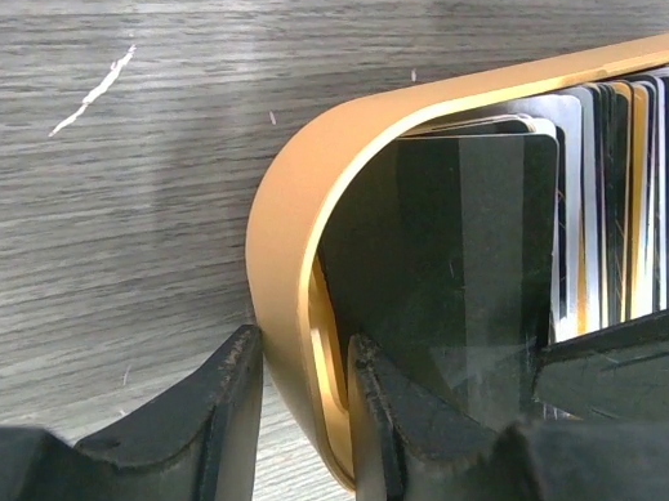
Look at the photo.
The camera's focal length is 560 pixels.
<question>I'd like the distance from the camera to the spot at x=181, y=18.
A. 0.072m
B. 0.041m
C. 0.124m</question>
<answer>C</answer>
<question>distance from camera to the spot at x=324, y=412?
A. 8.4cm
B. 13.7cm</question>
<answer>B</answer>
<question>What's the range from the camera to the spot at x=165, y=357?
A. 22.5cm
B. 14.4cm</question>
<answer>B</answer>
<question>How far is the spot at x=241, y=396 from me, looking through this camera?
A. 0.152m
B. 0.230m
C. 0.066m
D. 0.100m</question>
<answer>D</answer>
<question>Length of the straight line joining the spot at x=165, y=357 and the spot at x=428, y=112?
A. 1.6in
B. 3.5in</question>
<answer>B</answer>
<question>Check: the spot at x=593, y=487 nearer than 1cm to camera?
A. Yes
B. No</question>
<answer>B</answer>
